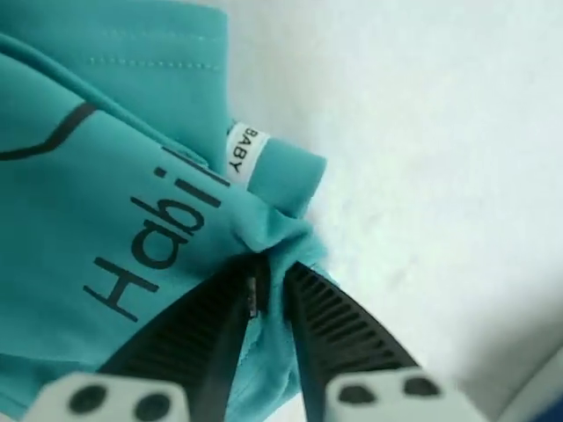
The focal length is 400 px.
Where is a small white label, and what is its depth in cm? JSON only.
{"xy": [247, 141], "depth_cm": 11.1}
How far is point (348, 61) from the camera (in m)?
0.113
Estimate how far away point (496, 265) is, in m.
0.138
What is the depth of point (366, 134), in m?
0.121
